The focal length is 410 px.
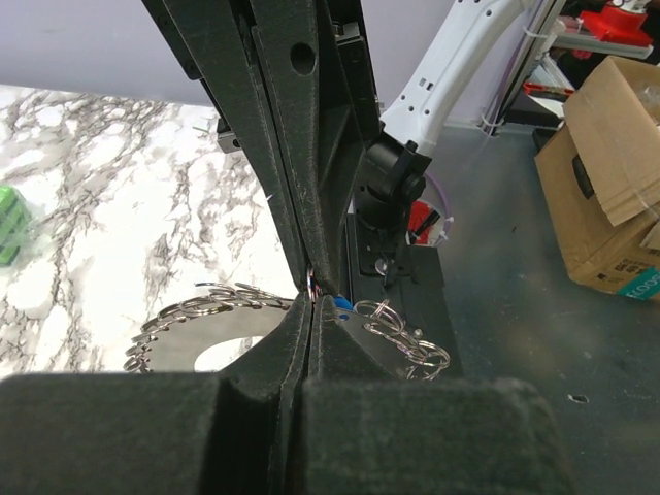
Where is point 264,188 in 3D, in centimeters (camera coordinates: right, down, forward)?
(-2.4, -2.2, 14.0)

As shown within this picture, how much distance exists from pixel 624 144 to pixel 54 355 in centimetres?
68.9

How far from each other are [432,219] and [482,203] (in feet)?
0.34

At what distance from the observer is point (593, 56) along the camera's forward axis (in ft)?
3.82

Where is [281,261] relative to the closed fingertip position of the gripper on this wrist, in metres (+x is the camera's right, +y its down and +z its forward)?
(-0.061, -0.007, 0.377)

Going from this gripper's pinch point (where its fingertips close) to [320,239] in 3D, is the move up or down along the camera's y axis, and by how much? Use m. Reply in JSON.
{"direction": "up", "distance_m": 0.023}

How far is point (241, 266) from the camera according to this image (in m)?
0.51

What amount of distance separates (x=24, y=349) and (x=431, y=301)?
1.503 ft

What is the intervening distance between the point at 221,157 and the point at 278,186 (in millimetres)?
534

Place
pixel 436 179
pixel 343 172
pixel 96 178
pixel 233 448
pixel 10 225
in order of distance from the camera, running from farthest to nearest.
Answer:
pixel 436 179 > pixel 96 178 > pixel 10 225 > pixel 343 172 > pixel 233 448

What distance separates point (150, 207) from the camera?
54.9cm

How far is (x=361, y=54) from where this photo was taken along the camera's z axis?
157 mm

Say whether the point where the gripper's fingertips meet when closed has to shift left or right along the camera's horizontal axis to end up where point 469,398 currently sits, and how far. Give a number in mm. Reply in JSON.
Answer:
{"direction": "right", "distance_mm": 17}

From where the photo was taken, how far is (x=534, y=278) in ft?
1.86

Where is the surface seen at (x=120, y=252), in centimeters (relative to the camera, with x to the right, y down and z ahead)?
(-26.4, 0.0, 49.9)

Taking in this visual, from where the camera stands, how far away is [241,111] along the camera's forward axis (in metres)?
0.13

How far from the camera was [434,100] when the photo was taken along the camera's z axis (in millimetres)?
441

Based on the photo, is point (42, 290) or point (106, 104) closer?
point (42, 290)

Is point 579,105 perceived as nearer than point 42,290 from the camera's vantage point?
No

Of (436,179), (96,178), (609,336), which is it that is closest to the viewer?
(609,336)

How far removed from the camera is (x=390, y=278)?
518 millimetres

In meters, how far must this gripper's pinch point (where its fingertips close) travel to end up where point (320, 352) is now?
0.06

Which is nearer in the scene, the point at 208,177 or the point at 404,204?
the point at 404,204

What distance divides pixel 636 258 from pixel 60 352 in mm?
671

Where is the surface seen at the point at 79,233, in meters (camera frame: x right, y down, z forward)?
(-0.320, -0.024, 0.506)

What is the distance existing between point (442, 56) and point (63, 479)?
482 mm

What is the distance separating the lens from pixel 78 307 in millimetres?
446
